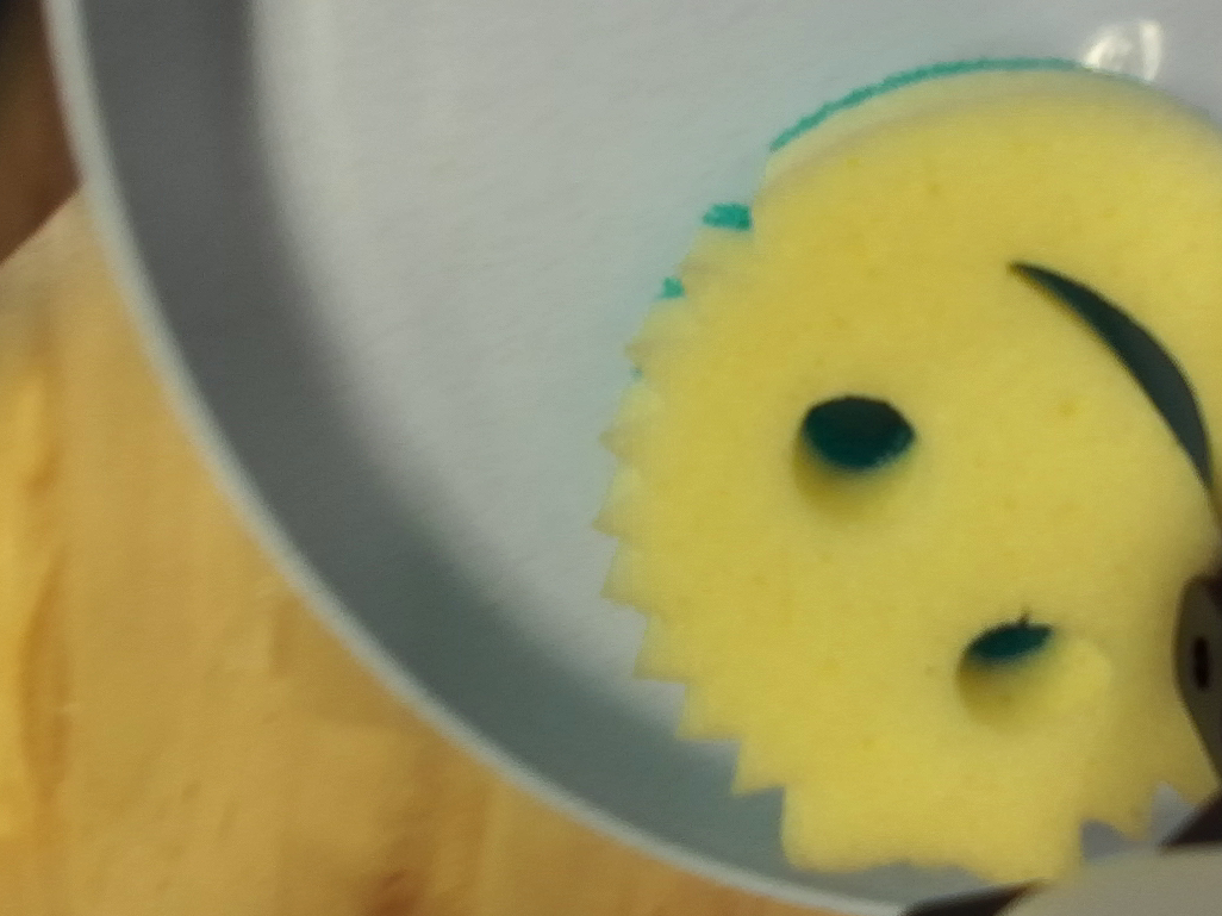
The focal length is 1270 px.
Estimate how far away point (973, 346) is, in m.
0.143
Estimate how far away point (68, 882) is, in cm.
22.4
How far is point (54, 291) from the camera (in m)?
0.179
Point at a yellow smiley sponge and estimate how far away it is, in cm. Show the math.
Position in the image: (916, 506)
Edges: (783, 834), (1163, 94)
Size in pixels = √((1163 - 783)² + (834 - 94)²) = 832 px
Physical size ≈ 9.9 cm
Depth = focal length · physical size / size in pixels = 1270 · 9.9 / 832 = 15.1 cm
